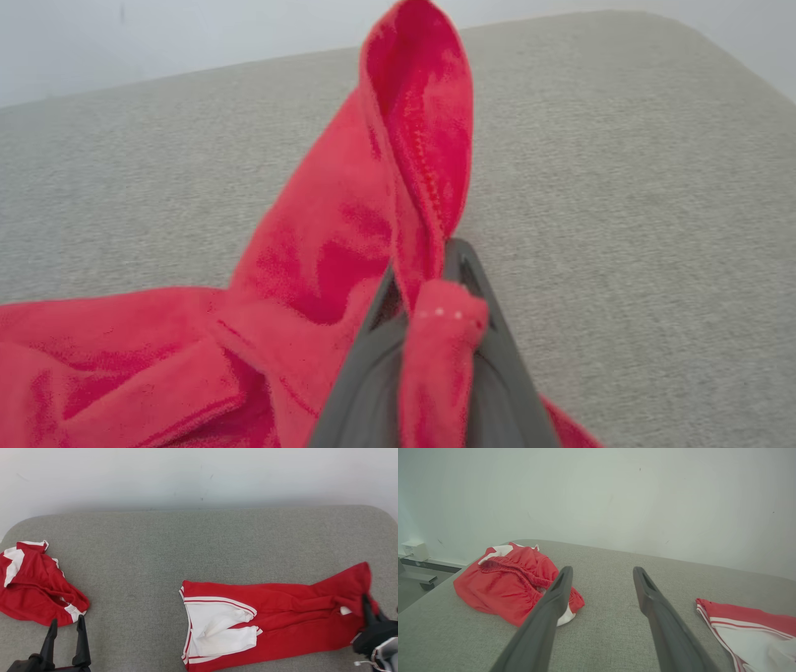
**Is the spot at (127, 164) more remote from the camera than the spot at (259, 422)? True or false?**
True

**Is the spot at (658, 422) at a shallower depth than the spot at (541, 289)? True or false?**
True

**Check whether the distance from the camera to the spot at (771, 417) exceeds 6 centimetres. True or false?**
True

